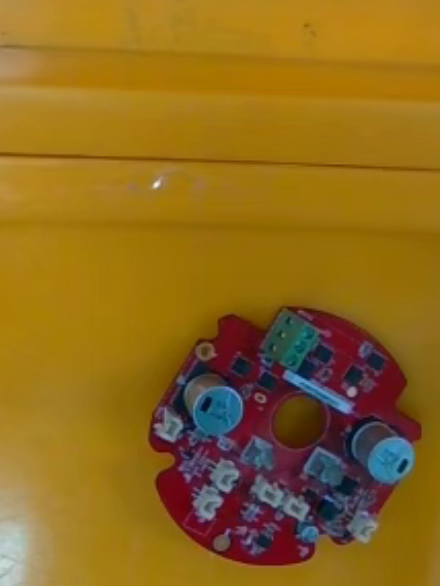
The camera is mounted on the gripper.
distance from the spot at (x=377, y=44) to the round red circuit board located at (x=284, y=438) is roughly 13.3 cm
distance from the spot at (x=346, y=438) to the spot at (x=364, y=432) is roughly 0.7 cm
distance from the spot at (x=81, y=580) to the spot at (x=25, y=167) is roughly 17.9 cm
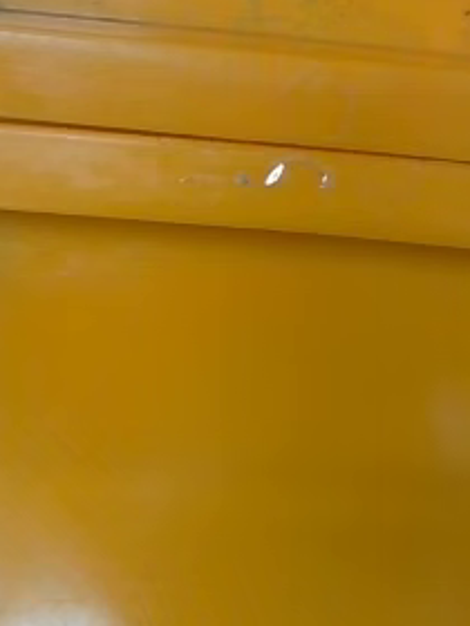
distance from the spot at (x=251, y=115) to the bin located at (x=249, y=446) is roughly 11.3 cm
distance from the spot at (x=25, y=90) to the spot at (x=34, y=184) is roughly 1.6 cm
distance from the spot at (x=211, y=148) to the spot at (x=343, y=260) is roughly 8.1 cm
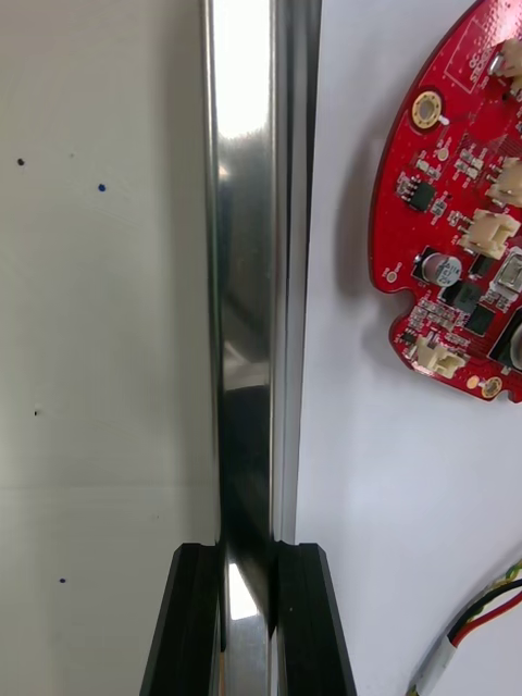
distance from the table located at (x=98, y=327) to the spot at (x=28, y=287) is roughly 2.0 cm
distance from the spot at (x=44, y=95) to the spot at (x=109, y=666) is roughly 17.9 cm
distance from the spot at (x=146, y=301) to the spot at (x=56, y=287) is roughly 2.3 cm
